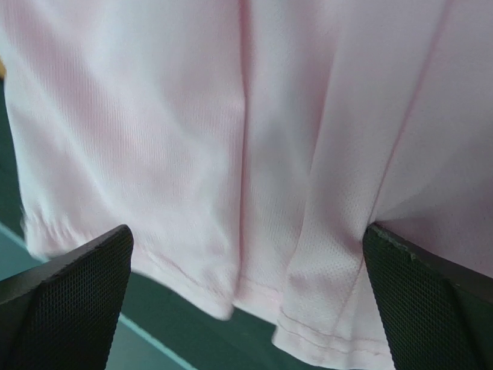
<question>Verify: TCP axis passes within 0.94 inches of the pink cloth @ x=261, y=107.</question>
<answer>no</answer>
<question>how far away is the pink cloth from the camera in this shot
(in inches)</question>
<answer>5.4</answer>
